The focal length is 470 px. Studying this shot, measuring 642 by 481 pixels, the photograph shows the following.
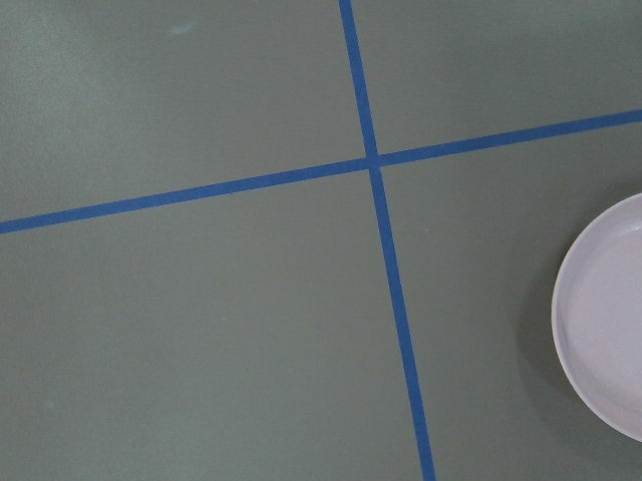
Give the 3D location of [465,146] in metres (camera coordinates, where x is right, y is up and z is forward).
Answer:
(0.121, 0.080, 0.389)

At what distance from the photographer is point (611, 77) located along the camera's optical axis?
1.264 feet

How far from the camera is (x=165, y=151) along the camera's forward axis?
0.40 meters

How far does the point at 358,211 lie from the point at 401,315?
0.305 feet

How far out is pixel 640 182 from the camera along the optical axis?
1.250 ft

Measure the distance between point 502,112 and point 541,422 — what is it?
25.7 centimetres

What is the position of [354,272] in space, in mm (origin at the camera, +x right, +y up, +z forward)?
(28, -25, 389)

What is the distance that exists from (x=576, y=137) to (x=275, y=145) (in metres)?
0.25

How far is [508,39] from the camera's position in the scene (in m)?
0.39

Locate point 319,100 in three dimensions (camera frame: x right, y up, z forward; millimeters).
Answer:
(-1, 120, 395)

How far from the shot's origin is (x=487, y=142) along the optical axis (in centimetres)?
38.8

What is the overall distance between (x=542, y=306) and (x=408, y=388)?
0.421ft

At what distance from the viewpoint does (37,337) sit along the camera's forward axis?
0.40 m

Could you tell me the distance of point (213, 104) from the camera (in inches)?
15.69

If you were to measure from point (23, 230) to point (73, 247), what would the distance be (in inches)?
1.86

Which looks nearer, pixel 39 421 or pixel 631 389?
pixel 631 389

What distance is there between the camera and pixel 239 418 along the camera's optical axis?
38.8cm

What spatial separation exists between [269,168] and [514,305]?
0.23 m

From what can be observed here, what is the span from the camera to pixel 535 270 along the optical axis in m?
0.38
